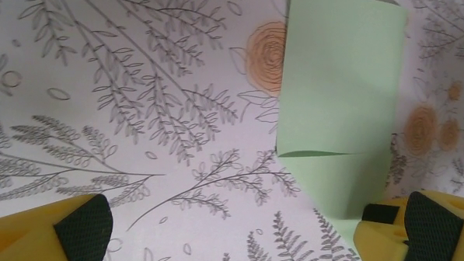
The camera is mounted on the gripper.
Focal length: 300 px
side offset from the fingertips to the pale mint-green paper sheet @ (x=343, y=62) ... Right: 0.06 m.
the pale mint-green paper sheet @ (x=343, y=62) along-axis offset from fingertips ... 0.12 m.
